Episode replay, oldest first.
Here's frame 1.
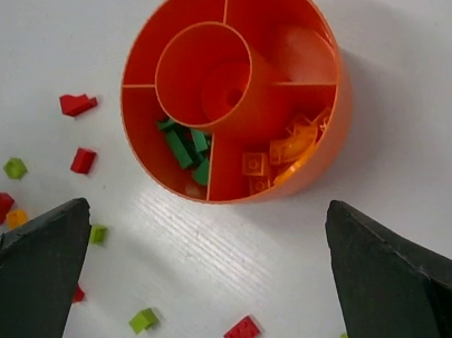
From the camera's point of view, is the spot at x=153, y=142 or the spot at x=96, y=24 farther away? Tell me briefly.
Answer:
The more distant is the spot at x=96, y=24.
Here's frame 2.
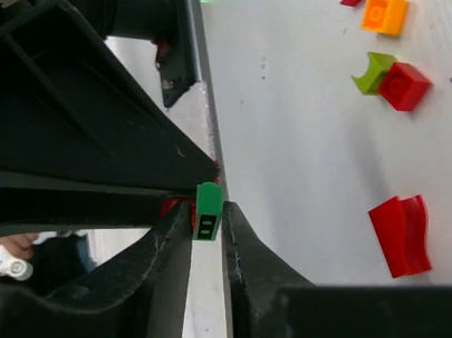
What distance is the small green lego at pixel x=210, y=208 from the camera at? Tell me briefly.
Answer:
The depth is 0.134 m.
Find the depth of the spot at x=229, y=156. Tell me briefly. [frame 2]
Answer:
Estimated at 0.362 m.
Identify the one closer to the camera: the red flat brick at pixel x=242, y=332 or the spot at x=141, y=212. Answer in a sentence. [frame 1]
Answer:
The red flat brick at pixel x=242, y=332 is closer to the camera.
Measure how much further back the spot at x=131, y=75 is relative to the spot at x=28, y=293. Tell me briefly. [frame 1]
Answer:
It's 0.203 m deeper.
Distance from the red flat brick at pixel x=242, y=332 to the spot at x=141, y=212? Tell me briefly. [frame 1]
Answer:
~0.137 m
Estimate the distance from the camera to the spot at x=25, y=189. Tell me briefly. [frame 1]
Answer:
It's roughly 0.456 m from the lens.
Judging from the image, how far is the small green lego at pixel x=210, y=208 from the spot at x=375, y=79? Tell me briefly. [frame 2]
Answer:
0.113 m or so.
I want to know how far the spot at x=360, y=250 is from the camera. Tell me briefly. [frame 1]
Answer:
The camera is 0.112 m from the spot at x=360, y=250.
